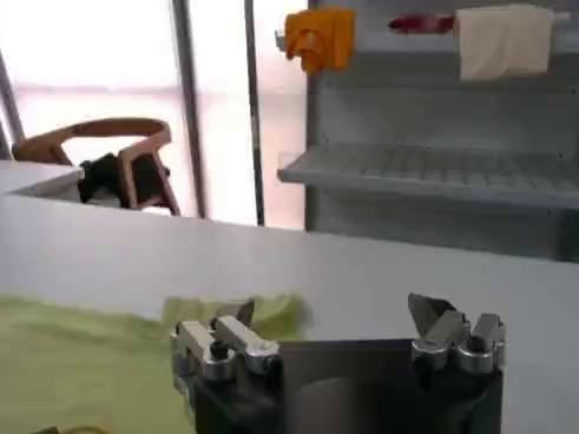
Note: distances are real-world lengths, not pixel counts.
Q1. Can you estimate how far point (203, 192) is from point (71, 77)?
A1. 92.1 cm

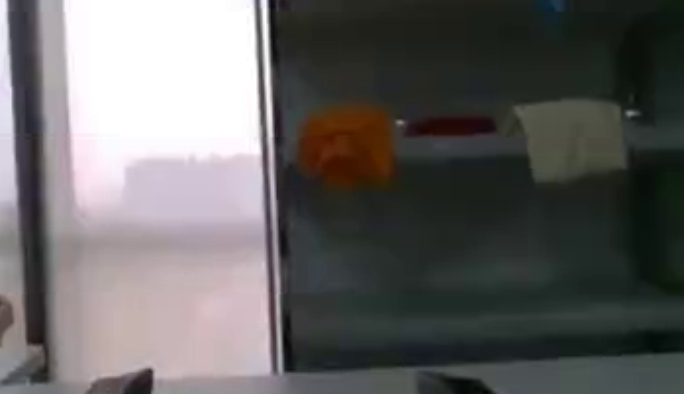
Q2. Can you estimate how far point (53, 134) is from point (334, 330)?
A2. 106.3 cm

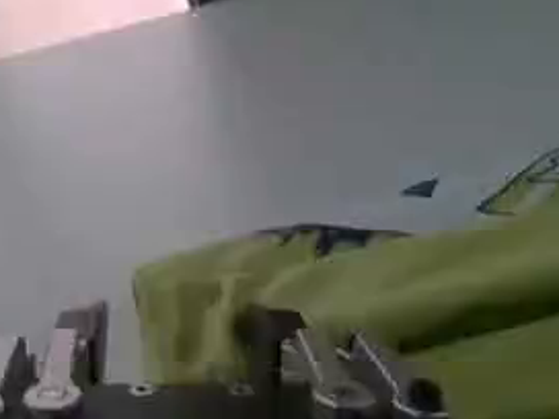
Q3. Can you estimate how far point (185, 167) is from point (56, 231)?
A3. 8.1 cm

